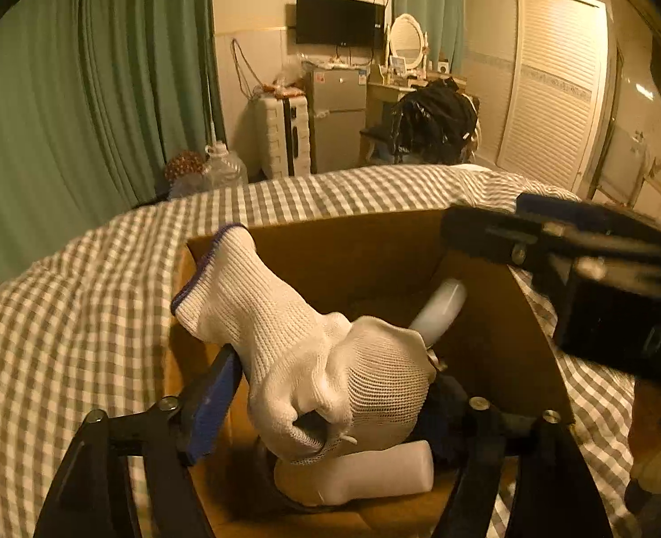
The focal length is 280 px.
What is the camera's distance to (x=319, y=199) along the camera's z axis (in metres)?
0.354

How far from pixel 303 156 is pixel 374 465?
1754 millimetres

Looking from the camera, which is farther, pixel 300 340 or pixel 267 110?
pixel 267 110

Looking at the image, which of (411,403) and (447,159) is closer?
(411,403)

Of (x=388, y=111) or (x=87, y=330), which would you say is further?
(x=388, y=111)

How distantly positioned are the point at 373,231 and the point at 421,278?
9.1 centimetres

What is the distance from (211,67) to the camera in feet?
4.461

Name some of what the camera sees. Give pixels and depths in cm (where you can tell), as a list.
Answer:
- white bottle (359, 477): 11.5 cm
- TV (337, 19)
- open cardboard box (356, 243): 20.0 cm
- small fridge (337, 118): 160.3 cm
- white knit glove (314, 365): 8.9 cm
- pale tube (438, 313)

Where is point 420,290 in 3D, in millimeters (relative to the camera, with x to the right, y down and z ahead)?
(91, 21, 269)

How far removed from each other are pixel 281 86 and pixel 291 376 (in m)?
1.866

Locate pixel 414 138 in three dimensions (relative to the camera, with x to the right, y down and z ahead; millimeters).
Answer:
(402, -621, 1171)

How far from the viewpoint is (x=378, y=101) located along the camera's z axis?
5.624 feet

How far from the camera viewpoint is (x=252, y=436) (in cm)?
17.3

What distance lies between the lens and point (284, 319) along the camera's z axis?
0.104m

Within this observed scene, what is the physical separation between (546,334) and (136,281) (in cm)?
35.5

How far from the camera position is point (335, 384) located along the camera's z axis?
0.279 ft

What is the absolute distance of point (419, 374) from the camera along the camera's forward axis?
87 millimetres

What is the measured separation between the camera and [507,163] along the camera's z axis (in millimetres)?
2003
